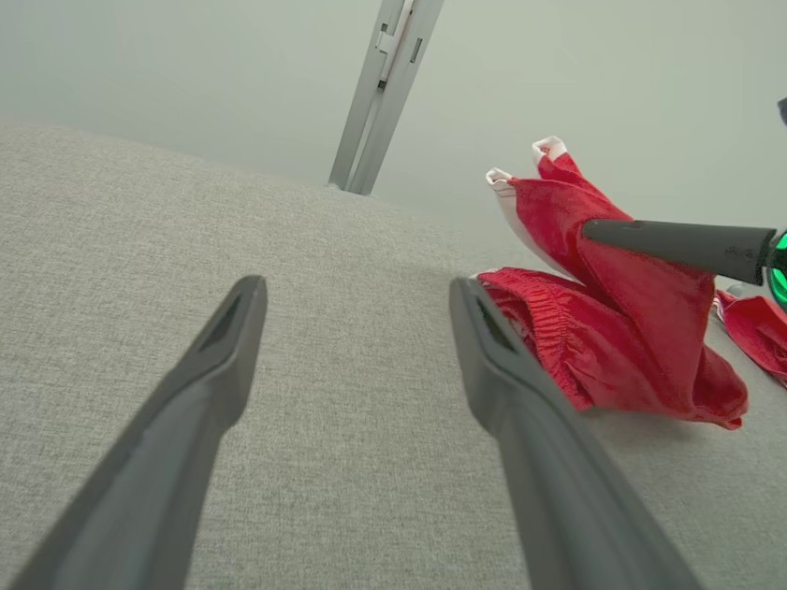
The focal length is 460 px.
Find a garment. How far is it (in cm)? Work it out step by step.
Position in the image: (611, 323)
Edges: (516, 177), (706, 421)
Apparent size = √((706 − 516)² + (421 − 177)²) = 309 px
Actual size ≈ 18.1 cm
Depth = focal length × actual size / apparent size = 460 × 18.1 / 309 = 26.9 cm
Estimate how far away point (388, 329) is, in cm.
29.0
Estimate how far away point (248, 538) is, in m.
0.174
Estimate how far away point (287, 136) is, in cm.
74.8
